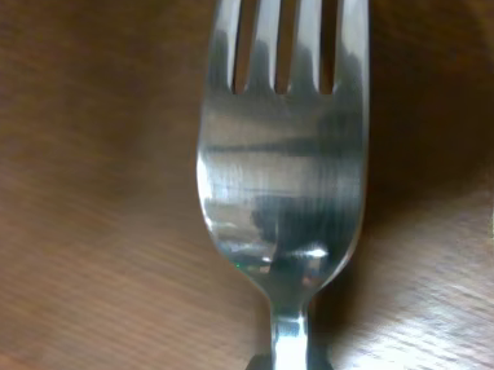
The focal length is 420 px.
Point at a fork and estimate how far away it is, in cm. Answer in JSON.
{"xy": [281, 164], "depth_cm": 7.5}
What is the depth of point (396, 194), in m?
0.081
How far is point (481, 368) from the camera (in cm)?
9.2
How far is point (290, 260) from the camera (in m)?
0.080
